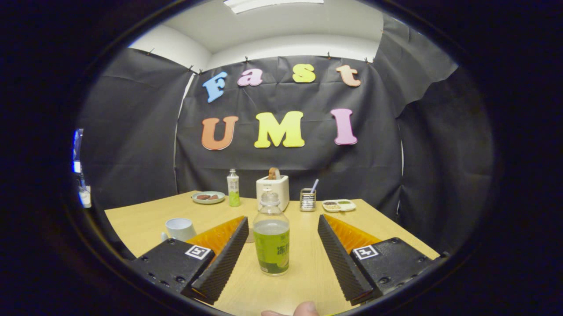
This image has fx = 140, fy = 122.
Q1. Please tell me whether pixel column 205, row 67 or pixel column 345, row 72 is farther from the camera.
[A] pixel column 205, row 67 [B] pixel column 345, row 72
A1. [A] pixel column 205, row 67

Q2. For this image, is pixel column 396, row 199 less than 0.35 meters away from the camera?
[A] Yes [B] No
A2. [B] No

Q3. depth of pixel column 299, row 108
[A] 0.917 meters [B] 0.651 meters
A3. [A] 0.917 meters

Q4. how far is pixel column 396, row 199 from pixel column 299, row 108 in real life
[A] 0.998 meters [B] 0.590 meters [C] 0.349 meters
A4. [A] 0.998 meters

